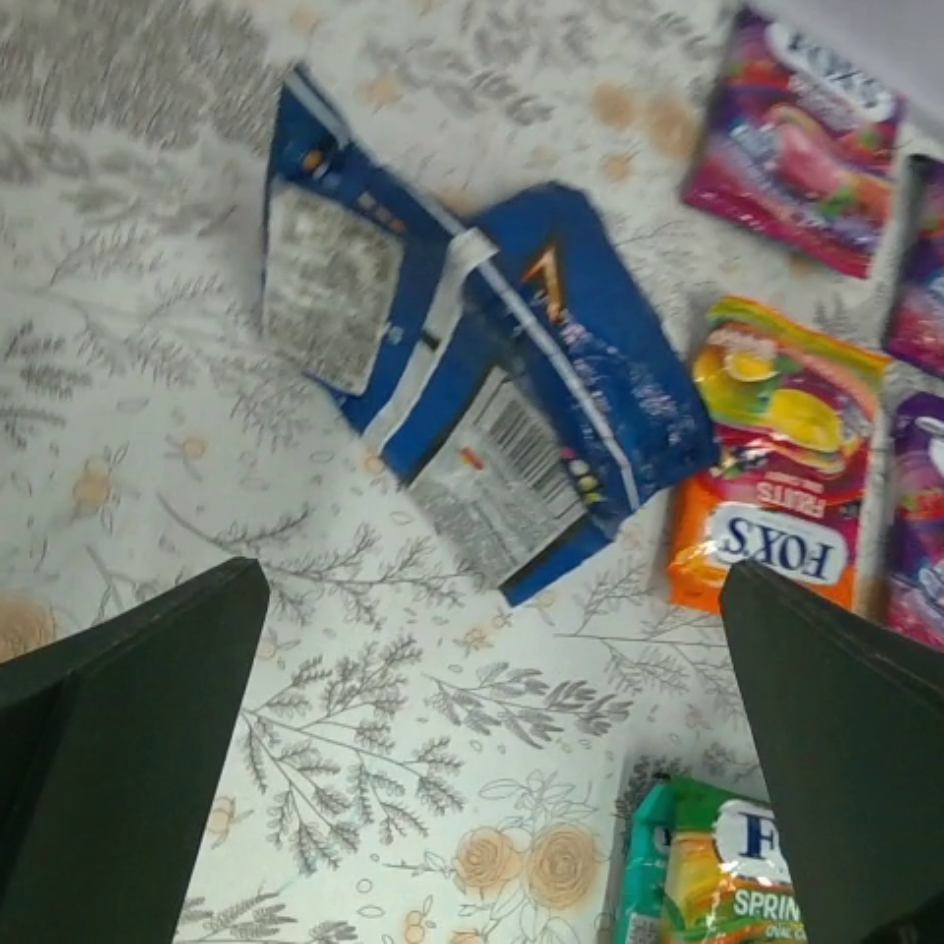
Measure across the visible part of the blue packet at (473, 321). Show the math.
Real size: about 17.2 cm
Opposite edges: (280, 106), (638, 505)
Size in the image = sqrt((638 - 280)^2 + (505 - 106)^2) = 536 px
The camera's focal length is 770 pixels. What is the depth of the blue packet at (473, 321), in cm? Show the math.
Depth = focal length * real size / size in the image = 770 * 17.2 / 536 = 24.7 cm
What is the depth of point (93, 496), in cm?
30.3
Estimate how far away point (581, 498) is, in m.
0.244
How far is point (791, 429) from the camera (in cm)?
42.5
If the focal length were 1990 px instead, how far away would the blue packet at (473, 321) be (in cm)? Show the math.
Depth = focal length * real size / size in the image = 1990 * 17.2 / 536 = 63.9 cm
